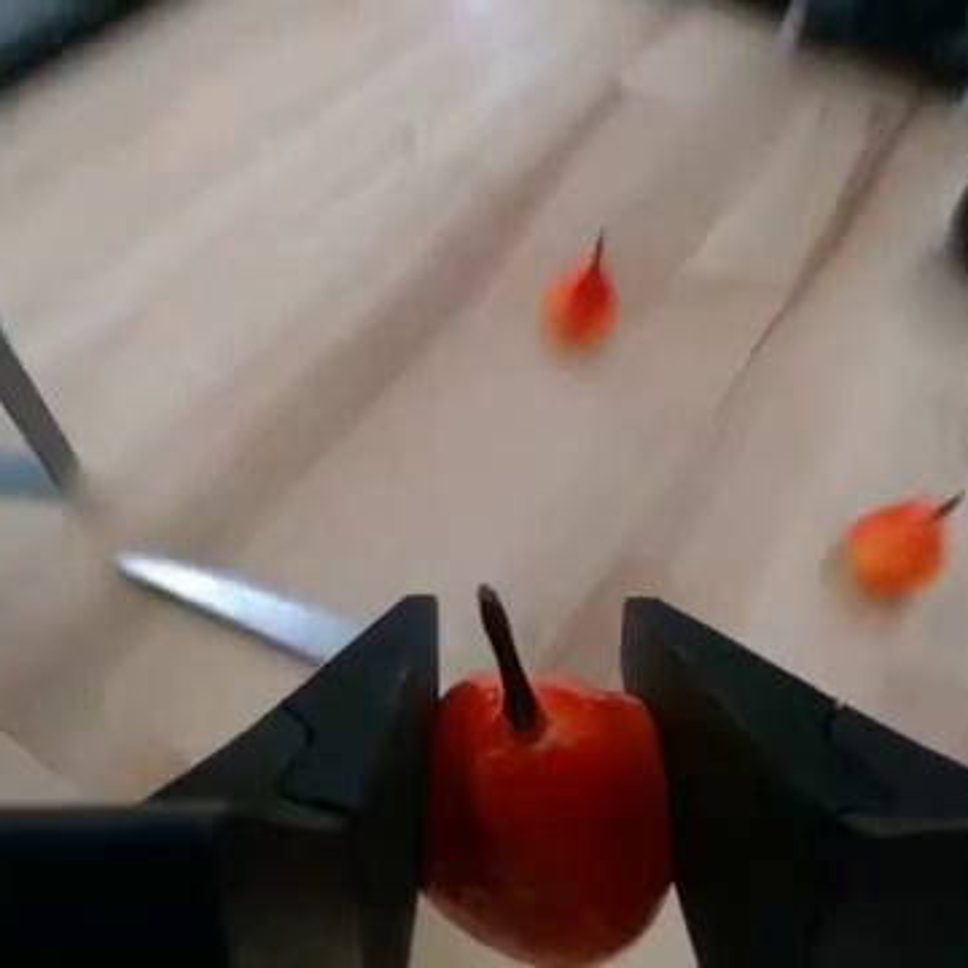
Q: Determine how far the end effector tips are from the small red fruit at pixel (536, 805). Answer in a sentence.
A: The Euclidean distance from the gripper fingertips to the small red fruit at pixel (536, 805) is 0.03m.
